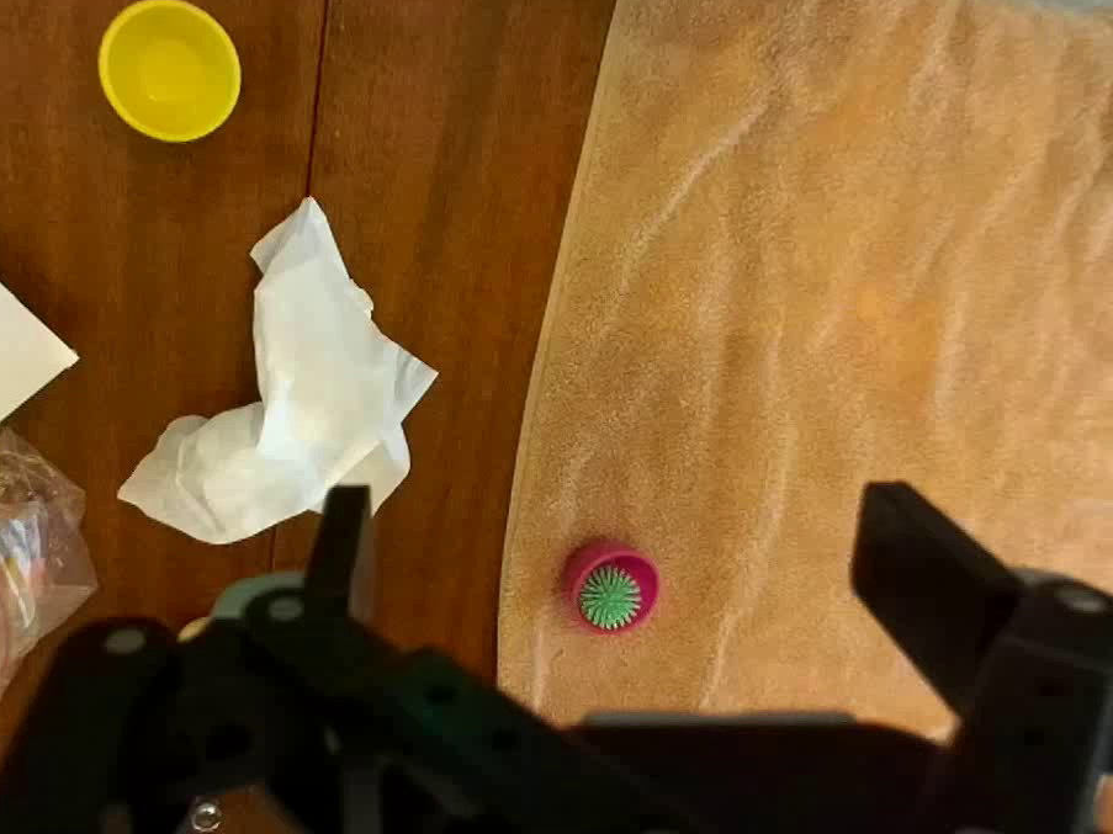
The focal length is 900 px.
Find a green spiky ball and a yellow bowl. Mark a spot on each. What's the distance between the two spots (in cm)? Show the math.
Green spiky ball: pixel (609, 595), depth ≈ 55.9 cm
Yellow bowl: pixel (165, 56), depth ≈ 42.2 cm
Gap across the image ≈ 36.5 cm
Depth gap = 55.9 - 42.2 = 13.7 cm
Distance = sqrt(gap across the image^2 + depth gap^2) = sqrt(36.5^2 + 13.7^2) = 39.0 cm
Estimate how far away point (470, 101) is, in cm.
47.3
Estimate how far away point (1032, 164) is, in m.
0.57
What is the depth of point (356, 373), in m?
0.46
